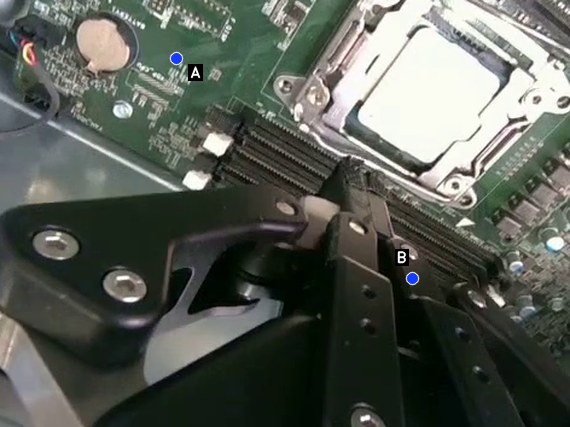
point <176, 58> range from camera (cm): 19.0
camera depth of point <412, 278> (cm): 10.9
